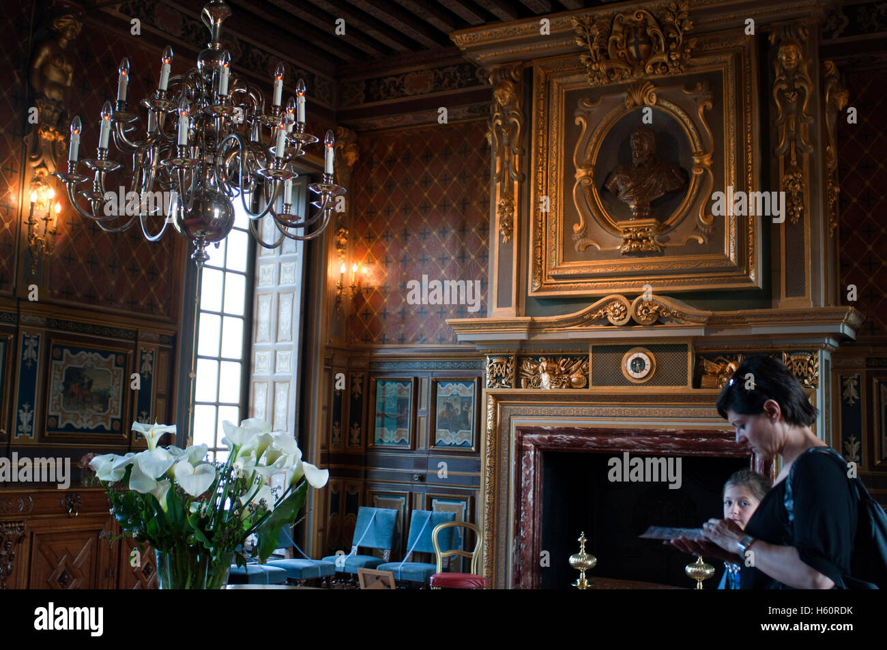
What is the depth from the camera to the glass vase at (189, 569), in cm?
217.6
